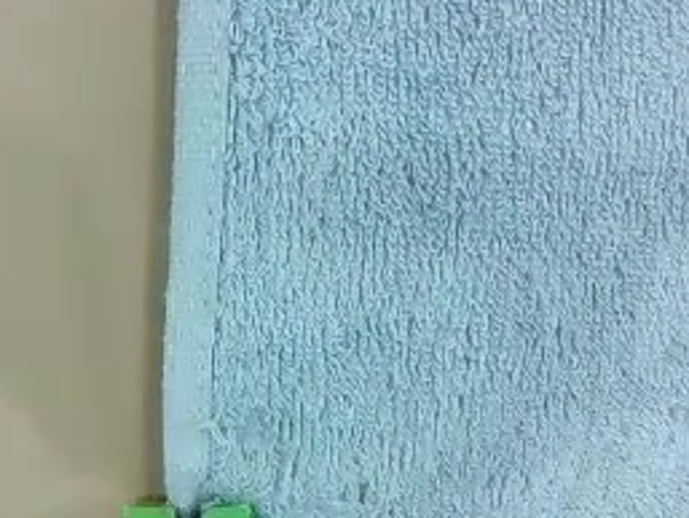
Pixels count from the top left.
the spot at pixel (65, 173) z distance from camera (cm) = 13.8
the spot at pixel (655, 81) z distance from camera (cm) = 15.1
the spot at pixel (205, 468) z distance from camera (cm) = 15.1
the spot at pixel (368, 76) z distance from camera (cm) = 14.2
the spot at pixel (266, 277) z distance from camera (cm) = 14.7
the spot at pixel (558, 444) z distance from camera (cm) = 16.1
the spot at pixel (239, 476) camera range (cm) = 15.2
